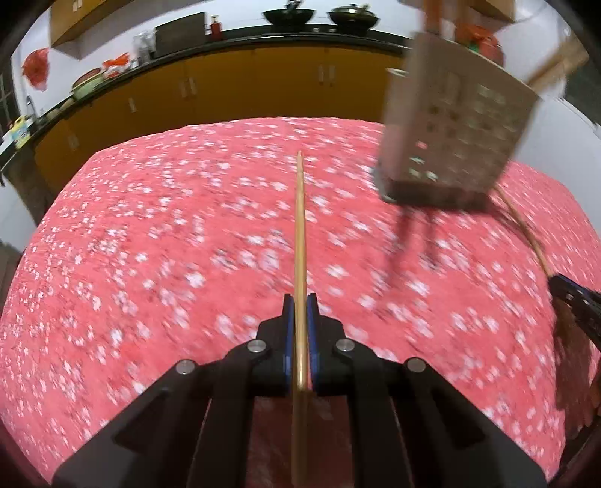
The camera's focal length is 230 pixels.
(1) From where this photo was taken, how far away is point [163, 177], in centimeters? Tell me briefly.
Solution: Point [163, 177] lies at roughly 21.0 cm from the camera.
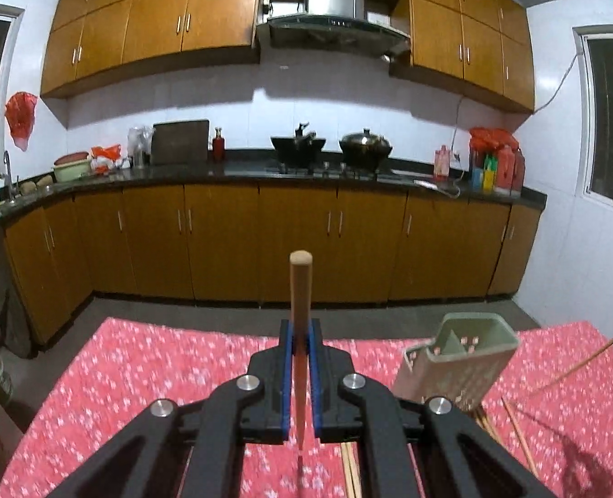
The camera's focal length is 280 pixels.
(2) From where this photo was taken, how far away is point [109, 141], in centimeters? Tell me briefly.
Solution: Point [109, 141] lies at roughly 158.9 cm from the camera.
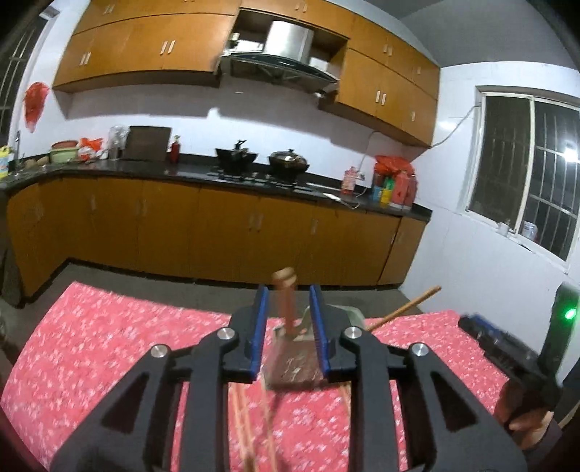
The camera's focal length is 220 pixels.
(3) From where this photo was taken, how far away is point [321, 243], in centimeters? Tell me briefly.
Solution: Point [321, 243] lies at roughly 158.5 cm from the camera.
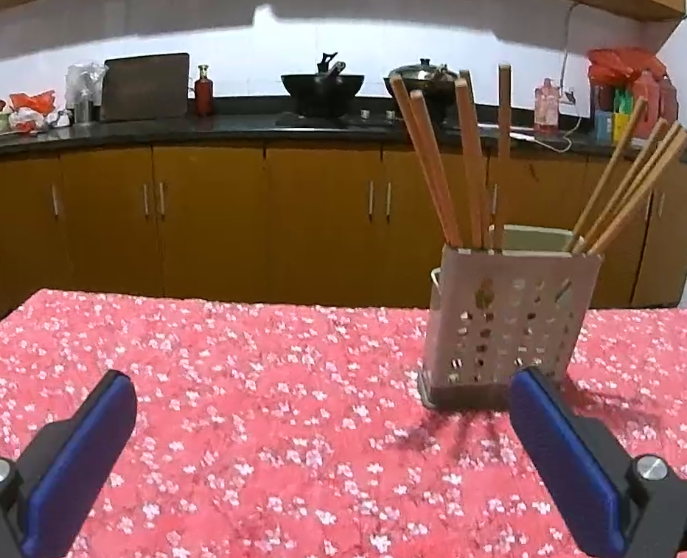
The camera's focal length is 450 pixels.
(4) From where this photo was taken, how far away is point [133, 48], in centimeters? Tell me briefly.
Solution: Point [133, 48] lies at roughly 169.3 cm from the camera.
